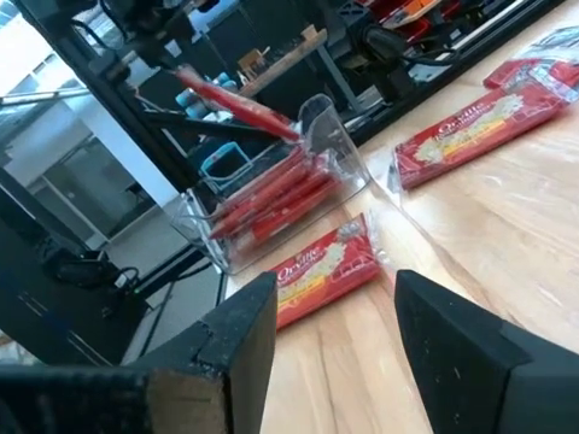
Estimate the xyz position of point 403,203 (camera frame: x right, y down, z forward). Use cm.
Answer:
(11.3, -1.4, 38.5)

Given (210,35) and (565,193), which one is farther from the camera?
(210,35)

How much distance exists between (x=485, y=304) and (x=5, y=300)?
8.997ft

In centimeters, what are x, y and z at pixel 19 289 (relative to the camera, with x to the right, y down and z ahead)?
(-165.3, 44.8, 239.8)

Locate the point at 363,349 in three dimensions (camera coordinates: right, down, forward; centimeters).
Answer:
(5.0, 8.9, 26.0)

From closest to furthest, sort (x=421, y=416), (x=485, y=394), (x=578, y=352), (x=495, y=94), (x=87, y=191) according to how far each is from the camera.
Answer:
(x=485, y=394)
(x=578, y=352)
(x=421, y=416)
(x=495, y=94)
(x=87, y=191)

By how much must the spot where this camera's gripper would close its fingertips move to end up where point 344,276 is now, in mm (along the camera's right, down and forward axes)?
(32, 30, 208)

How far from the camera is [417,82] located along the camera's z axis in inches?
23.52

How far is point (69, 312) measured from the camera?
104.57 inches

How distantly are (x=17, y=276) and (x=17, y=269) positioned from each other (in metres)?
0.052

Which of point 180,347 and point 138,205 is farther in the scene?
point 138,205

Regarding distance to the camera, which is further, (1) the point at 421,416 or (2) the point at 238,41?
(2) the point at 238,41

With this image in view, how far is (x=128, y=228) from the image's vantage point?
4.805 metres

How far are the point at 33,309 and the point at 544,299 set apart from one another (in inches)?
111.94

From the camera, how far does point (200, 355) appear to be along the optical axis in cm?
6.1

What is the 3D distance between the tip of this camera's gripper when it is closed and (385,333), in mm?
170

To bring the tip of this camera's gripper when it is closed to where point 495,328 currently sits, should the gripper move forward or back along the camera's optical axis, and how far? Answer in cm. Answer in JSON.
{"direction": "back", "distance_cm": 4.0}

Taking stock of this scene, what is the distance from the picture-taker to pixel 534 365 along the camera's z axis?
0.056 meters

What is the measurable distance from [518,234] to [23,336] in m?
2.687

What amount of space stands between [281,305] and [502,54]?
1.550 feet

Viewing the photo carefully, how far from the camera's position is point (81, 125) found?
434.4cm

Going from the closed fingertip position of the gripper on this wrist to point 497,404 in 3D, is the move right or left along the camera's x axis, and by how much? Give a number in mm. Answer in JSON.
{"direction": "right", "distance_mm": 20}

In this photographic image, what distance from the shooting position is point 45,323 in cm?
243.1

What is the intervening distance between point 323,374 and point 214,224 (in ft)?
0.954

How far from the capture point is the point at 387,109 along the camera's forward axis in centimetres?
60.5

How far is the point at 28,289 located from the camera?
96.73 inches

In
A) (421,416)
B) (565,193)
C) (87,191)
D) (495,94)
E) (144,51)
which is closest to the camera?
(421,416)
